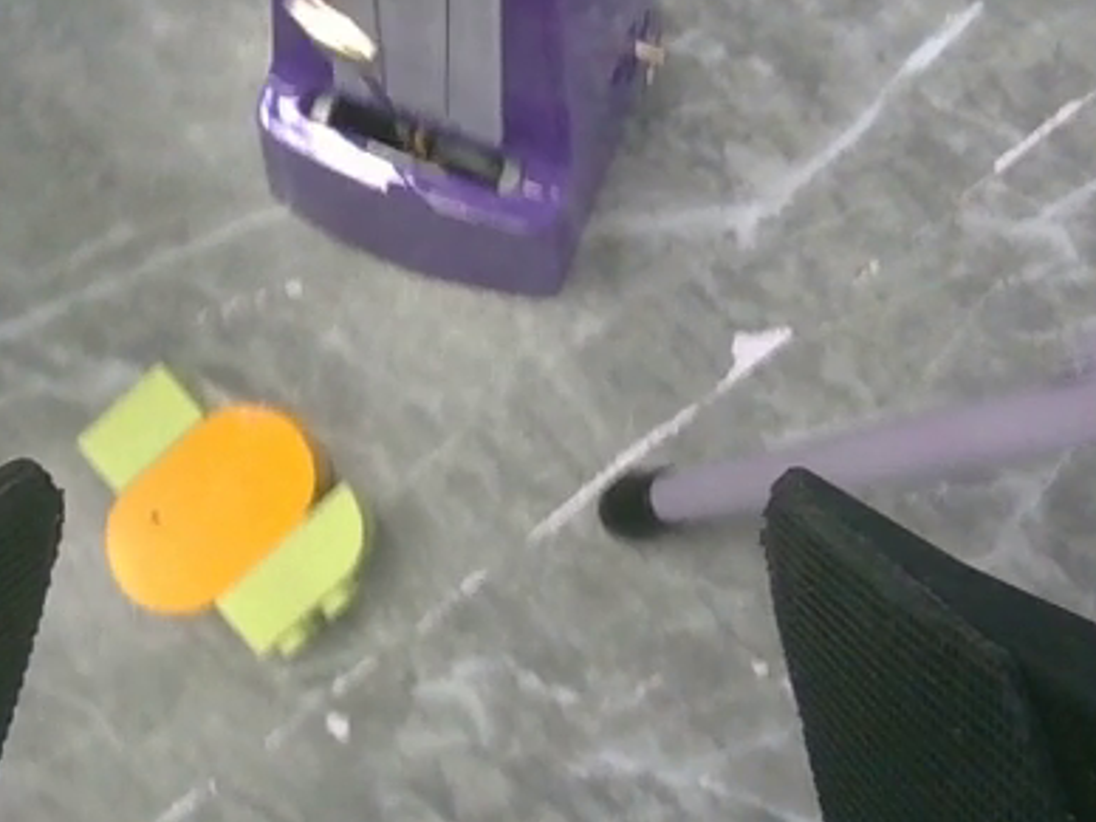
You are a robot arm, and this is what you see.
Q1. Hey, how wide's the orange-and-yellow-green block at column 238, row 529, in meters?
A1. Approximately 0.079 m

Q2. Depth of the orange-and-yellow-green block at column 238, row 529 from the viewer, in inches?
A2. Approximately 13.0 in

